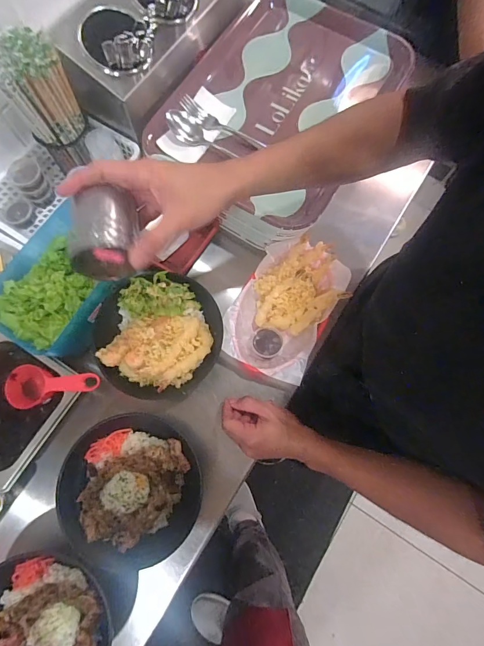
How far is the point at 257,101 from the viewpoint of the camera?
59.8cm

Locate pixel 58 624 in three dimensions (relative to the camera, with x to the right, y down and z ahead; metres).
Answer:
(-0.219, 0.359, 0.425)

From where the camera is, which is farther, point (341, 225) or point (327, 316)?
point (341, 225)

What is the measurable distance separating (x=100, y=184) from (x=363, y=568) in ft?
4.542

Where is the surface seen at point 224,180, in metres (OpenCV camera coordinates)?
(-0.017, -0.138, 0.345)

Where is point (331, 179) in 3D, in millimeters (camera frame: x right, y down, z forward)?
(99, -160, 397)

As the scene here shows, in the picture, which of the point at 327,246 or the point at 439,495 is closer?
the point at 439,495

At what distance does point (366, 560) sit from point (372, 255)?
1.095 metres

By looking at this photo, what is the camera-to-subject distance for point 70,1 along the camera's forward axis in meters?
0.557

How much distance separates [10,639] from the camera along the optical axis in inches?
16.70

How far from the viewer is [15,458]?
0.482m

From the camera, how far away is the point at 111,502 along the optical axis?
1.491ft

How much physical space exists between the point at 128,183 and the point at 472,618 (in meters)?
1.643

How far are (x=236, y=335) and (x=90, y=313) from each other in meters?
0.215

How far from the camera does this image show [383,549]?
1207 millimetres

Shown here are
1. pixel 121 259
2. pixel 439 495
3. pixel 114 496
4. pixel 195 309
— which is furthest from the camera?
pixel 195 309

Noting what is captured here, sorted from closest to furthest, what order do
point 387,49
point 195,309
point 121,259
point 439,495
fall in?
point 121,259 → point 439,495 → point 195,309 → point 387,49

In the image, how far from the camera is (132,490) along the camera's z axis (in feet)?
1.511

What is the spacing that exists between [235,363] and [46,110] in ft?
1.504

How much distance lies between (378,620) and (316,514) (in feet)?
1.176

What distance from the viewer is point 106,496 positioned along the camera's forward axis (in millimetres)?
459

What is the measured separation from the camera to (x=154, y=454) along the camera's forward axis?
0.477 m

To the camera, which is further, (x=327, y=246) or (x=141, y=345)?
(x=327, y=246)
